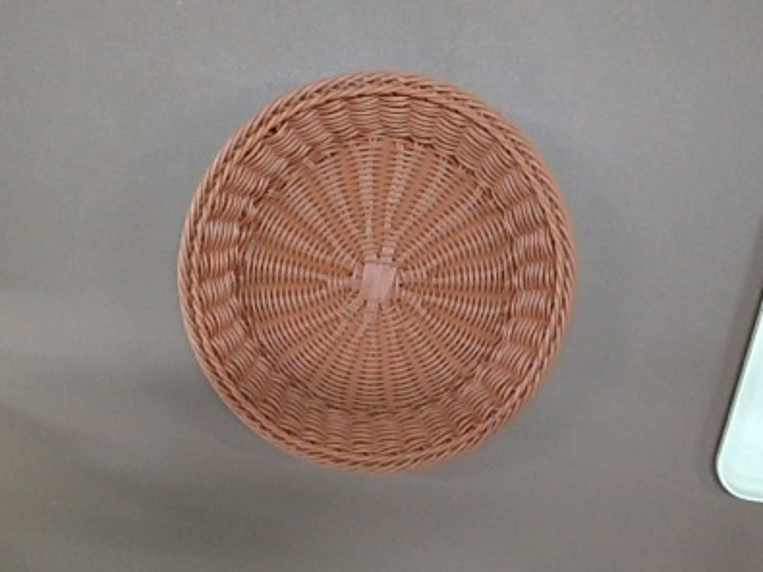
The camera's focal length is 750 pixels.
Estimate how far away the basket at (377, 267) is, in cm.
54.8
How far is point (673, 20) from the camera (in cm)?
56.1
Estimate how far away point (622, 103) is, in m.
0.575
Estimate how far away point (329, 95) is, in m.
0.526
